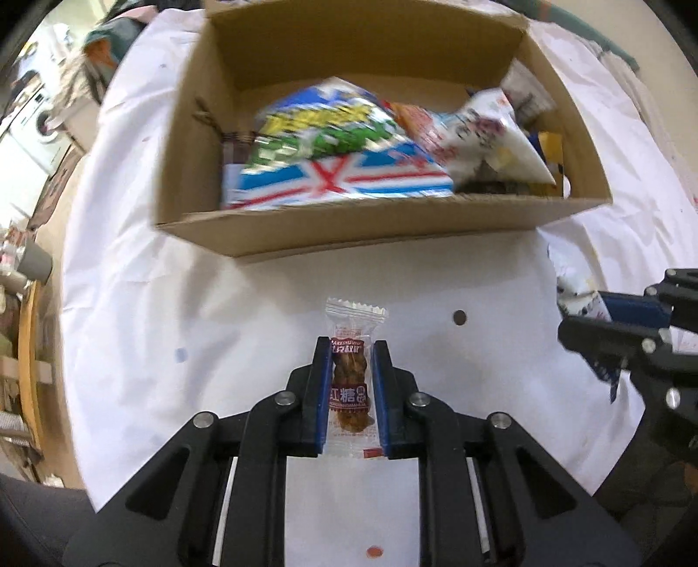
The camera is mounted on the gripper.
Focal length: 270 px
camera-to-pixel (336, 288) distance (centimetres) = 19.1
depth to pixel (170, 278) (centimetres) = 18.8
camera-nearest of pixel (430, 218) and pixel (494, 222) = pixel (430, 218)
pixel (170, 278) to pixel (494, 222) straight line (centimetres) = 25.6
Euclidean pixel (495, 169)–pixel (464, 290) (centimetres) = 9.2
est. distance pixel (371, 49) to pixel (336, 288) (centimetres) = 21.8
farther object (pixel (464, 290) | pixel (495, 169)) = pixel (464, 290)
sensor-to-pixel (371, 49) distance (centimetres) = 17.7
